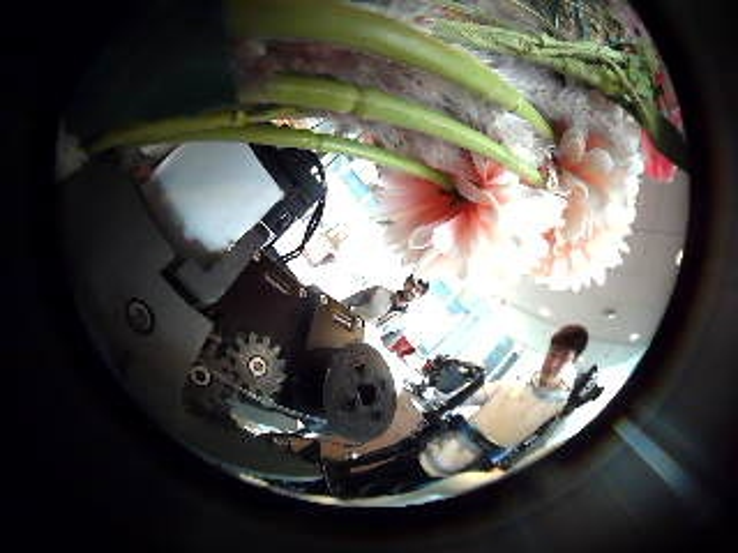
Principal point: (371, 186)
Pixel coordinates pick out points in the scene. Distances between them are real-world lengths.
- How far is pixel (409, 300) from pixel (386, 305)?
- It comes to 18.0 cm.
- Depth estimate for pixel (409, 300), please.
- The camera is 109.0 cm from pixel (409, 300).
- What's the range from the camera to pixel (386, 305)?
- It's about 113.7 cm away.
